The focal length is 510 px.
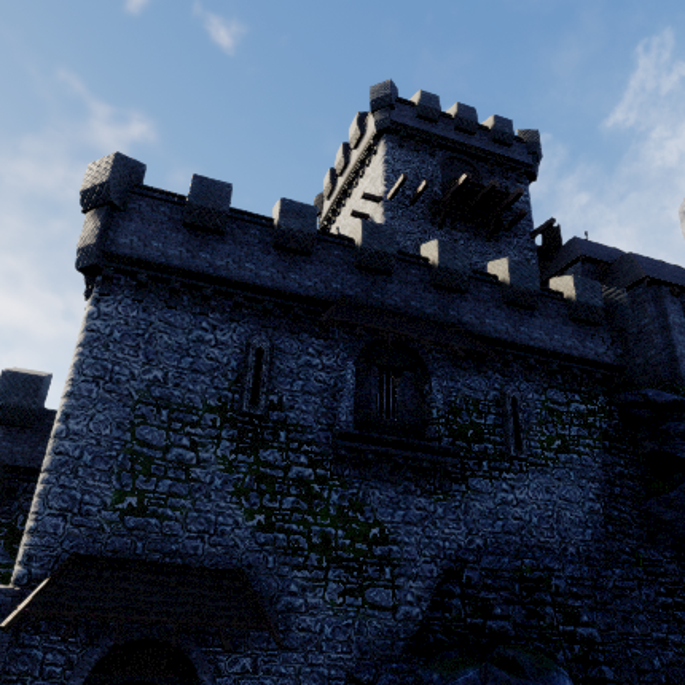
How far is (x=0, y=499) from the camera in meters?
15.6

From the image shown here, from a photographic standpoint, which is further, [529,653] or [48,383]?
[48,383]

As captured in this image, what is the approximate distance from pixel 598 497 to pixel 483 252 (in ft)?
49.4

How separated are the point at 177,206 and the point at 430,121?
66.3 ft

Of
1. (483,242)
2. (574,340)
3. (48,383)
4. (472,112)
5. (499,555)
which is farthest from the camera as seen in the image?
(472,112)

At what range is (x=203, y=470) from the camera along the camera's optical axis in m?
13.9

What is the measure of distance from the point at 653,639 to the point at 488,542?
5.86m

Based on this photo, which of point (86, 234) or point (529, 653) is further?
point (86, 234)

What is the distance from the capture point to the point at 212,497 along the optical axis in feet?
45.0

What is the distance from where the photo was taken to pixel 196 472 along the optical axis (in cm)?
1382

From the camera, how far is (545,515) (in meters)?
17.5

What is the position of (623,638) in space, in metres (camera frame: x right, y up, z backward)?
(8.52, -9.05, -16.24)

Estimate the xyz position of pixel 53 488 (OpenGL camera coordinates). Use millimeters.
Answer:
(-7463, -3743, -12343)

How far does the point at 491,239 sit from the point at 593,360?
38.1 ft

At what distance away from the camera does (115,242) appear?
15.1 m

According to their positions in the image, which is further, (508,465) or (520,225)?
(520,225)

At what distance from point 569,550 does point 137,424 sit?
14.4 meters

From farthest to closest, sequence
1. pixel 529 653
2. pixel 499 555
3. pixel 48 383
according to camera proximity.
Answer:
1. pixel 48 383
2. pixel 499 555
3. pixel 529 653

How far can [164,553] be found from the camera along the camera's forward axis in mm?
12723

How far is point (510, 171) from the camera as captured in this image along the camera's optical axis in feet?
108

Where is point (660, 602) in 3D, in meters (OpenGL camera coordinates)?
(10.12, -8.38, -17.21)

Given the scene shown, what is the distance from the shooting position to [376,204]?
29024mm

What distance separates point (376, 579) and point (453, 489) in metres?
3.86
